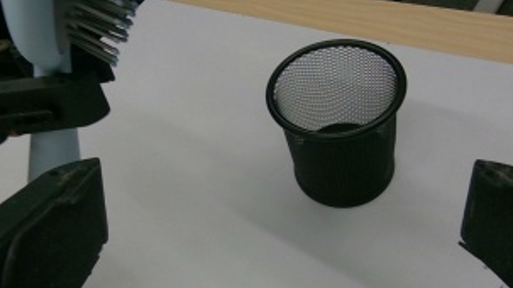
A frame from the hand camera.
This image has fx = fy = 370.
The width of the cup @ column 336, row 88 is 71 mm.
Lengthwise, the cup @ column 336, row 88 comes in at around 126 mm.
